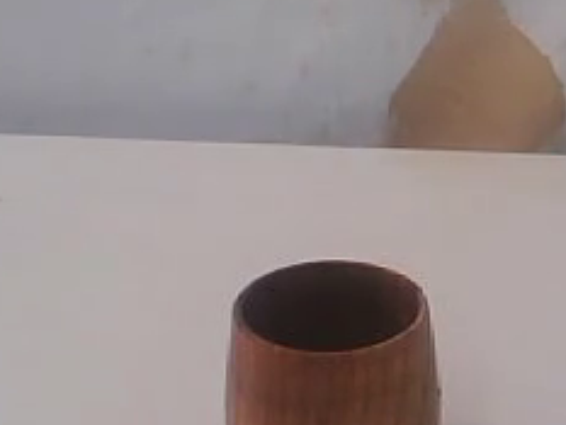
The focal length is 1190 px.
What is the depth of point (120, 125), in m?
0.728
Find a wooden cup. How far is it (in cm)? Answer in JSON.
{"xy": [329, 377], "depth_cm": 37.4}
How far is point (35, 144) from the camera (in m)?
0.698
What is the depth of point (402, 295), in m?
0.417
